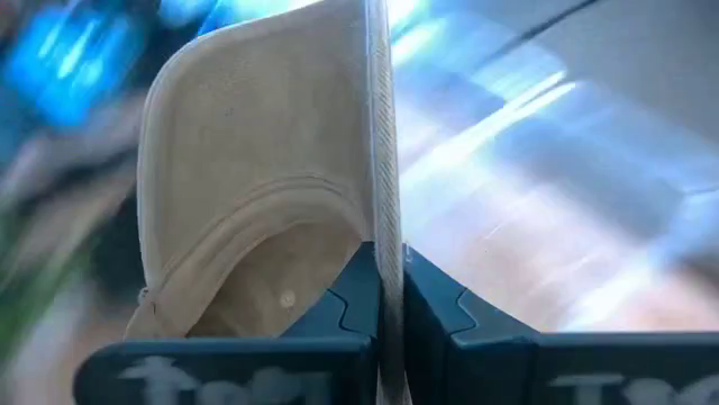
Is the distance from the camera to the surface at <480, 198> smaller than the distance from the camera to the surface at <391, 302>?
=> No
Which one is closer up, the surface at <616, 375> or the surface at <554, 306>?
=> The surface at <616, 375>
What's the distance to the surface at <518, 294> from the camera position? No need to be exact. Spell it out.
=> Forty centimetres
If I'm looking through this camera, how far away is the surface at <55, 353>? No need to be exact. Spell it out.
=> Forty-three centimetres
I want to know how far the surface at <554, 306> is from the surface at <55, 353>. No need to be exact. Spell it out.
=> Fifty-eight centimetres
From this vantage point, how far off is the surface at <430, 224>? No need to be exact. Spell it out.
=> Forty-three centimetres
